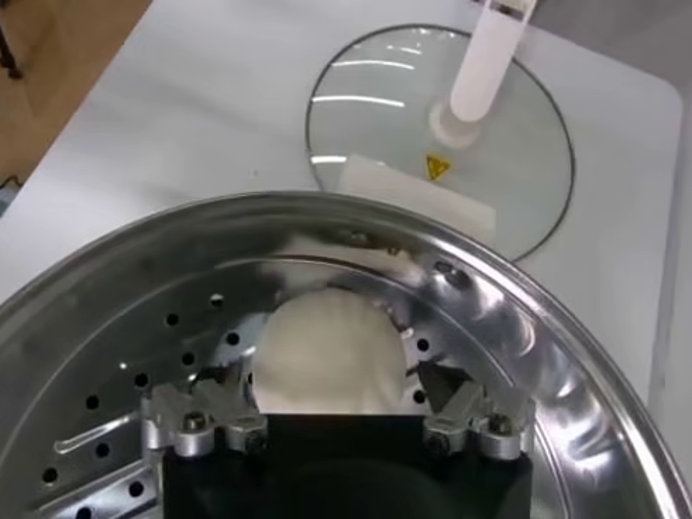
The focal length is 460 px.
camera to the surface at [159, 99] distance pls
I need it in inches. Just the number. 17.8
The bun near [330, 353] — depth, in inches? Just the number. 8.1
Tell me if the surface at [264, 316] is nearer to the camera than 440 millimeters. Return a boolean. True
